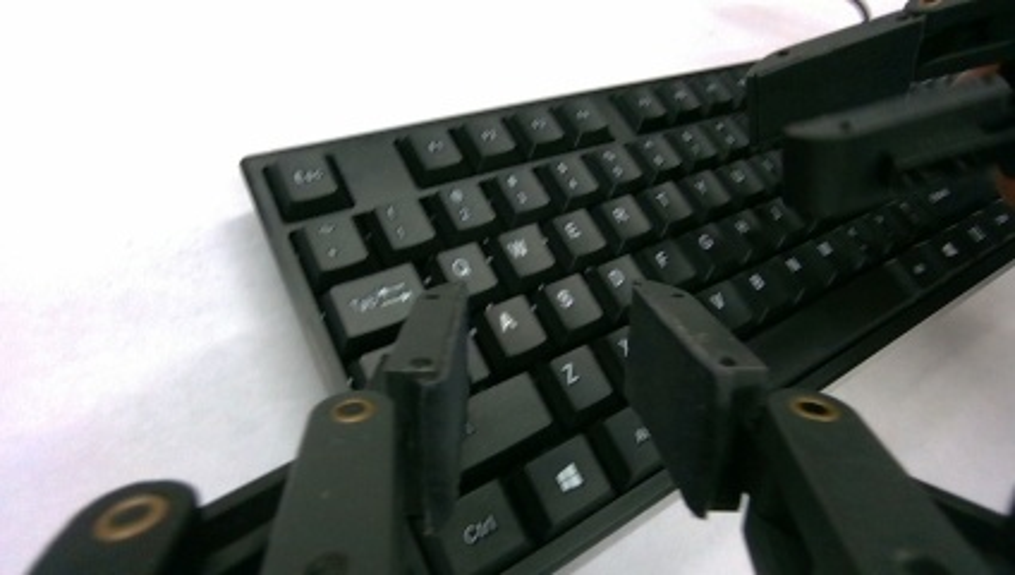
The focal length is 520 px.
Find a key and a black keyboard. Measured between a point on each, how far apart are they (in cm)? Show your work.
Key: pixel (367, 305), depth ≈ 12.7 cm
Black keyboard: pixel (546, 200), depth ≈ 15.7 cm
Offset across the image ≈ 5.5 cm
Depth offset = 15.7 − 12.7 = 3.0 cm
Total distance = √(offset across the image² + depth offset²) = √(5.5² + 3.0²) = 6.3 cm
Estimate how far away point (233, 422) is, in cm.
12.5
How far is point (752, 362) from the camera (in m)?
0.07
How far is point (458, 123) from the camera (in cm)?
16.5
